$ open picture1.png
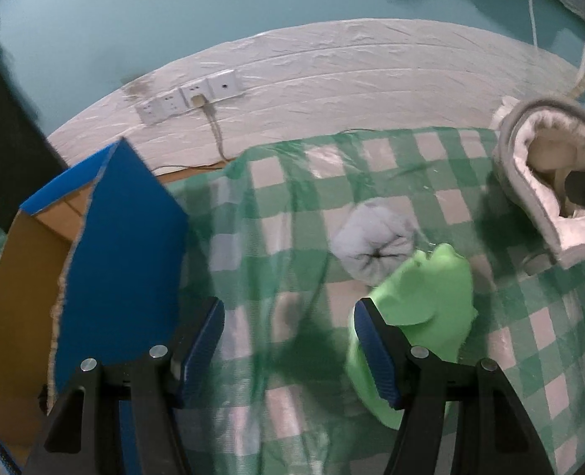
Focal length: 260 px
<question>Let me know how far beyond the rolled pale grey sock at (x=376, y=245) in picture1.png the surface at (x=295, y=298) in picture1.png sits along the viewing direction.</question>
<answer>2.3 centimetres.</answer>
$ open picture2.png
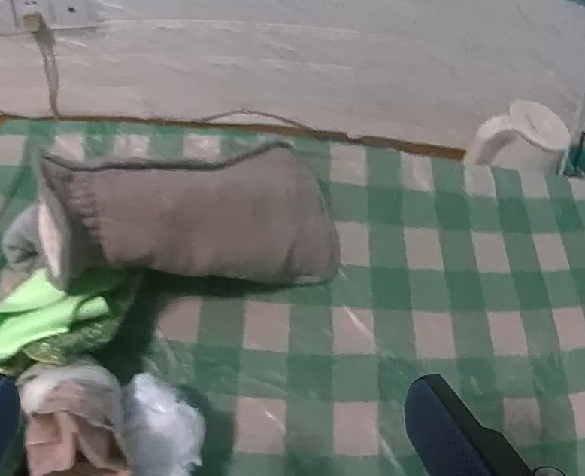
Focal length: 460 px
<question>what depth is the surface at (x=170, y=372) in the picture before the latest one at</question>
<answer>That's 6.5 centimetres.</answer>
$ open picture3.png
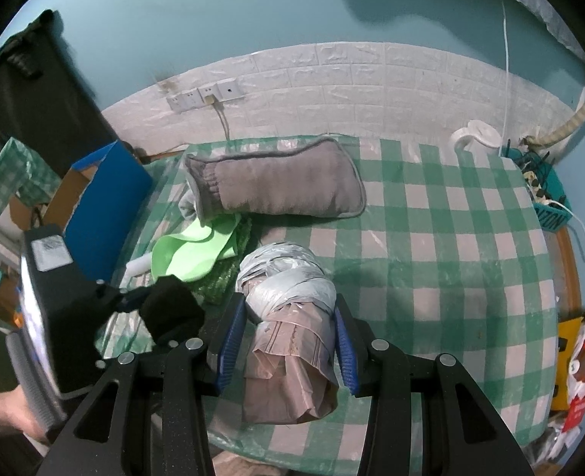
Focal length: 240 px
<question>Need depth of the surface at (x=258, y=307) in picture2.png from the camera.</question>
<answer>The surface at (x=258, y=307) in picture2.png sits about 31.4 centimetres away.</answer>
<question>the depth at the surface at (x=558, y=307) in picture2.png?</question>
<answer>Looks like 32.6 centimetres.</answer>
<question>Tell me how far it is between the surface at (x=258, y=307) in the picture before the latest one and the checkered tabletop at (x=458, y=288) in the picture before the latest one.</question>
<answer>Around 15.2 centimetres.</answer>
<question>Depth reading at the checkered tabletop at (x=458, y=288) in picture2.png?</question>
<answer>About 33.8 centimetres.</answer>
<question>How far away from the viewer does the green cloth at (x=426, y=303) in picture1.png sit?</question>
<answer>About 14.2 centimetres.</answer>
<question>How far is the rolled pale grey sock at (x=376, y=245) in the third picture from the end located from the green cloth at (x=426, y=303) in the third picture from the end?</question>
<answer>Around 5.1 centimetres, point to point.</answer>
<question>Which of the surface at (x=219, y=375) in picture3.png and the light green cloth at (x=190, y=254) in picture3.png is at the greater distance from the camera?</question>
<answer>The light green cloth at (x=190, y=254) in picture3.png sits farther back.</answer>
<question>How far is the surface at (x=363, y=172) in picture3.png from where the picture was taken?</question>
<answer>29.5 centimetres, roughly.</answer>
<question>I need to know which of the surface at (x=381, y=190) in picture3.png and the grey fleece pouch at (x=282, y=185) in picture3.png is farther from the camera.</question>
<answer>The surface at (x=381, y=190) in picture3.png is more distant.</answer>
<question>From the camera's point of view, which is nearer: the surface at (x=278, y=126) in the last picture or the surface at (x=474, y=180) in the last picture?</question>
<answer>It's the surface at (x=474, y=180) in the last picture.</answer>
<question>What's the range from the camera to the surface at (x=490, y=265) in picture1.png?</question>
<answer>Depth: 17.5 centimetres.</answer>
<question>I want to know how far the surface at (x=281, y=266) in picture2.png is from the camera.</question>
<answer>The surface at (x=281, y=266) in picture2.png sits about 30.2 centimetres away.</answer>
